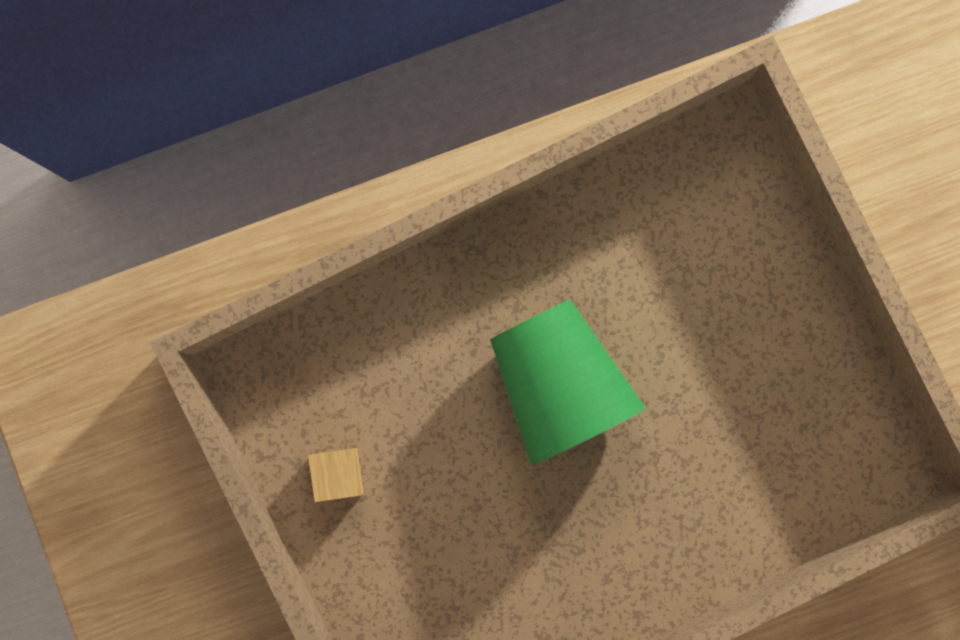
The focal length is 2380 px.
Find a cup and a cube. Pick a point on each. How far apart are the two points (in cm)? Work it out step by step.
Cup: at (561, 382), depth ≈ 137.0 cm
Cube: at (335, 474), depth ≈ 141.0 cm
Gap in the image plane ≈ 14.3 cm
Depth gap = 141.0 - 137.0 = 4.0 cm
Total distance = √(gap in the image plane² + depth gap²) = √(14.3² + 4.0²) = 14.8 cm
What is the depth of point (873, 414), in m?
1.440
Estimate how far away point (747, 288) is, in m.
1.443
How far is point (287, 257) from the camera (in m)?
1.446
